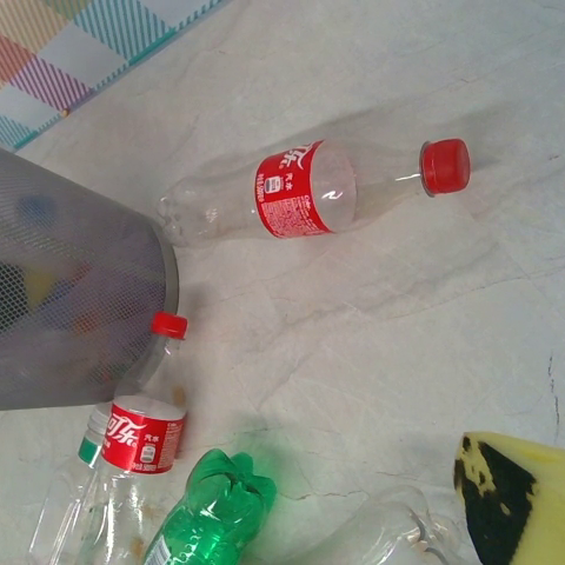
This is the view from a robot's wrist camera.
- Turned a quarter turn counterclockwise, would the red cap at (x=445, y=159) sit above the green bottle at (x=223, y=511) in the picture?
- yes
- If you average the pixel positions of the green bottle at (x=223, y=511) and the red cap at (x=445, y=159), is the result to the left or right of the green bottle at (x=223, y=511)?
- right
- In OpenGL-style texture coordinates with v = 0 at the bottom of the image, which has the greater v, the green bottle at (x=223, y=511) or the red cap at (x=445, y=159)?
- the red cap
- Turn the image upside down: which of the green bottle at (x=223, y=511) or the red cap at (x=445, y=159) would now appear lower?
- the red cap
